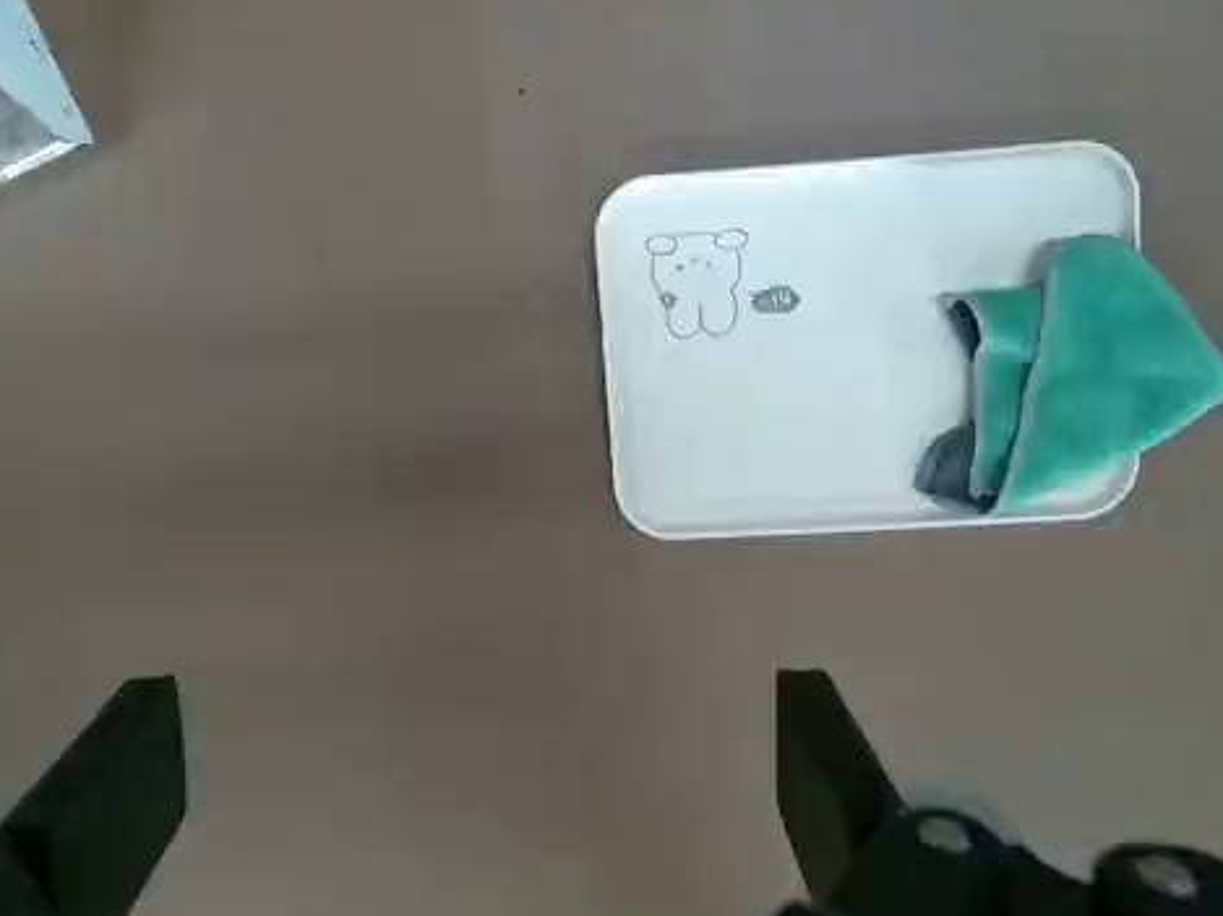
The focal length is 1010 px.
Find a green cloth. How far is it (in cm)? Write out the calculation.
Location: (1099, 361)
Endpoints: (1009, 291), (1099, 471)
Apparent span = √((1099 - 1009)² + (471 - 291)²) = 201 px
Real span ≈ 10.9 cm
Distance = focal length × real span / apparent span = 1010 × 10.9 / 201 = 54.8 cm
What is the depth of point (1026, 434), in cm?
56.3
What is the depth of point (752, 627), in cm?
63.0
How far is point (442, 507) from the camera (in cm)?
63.6
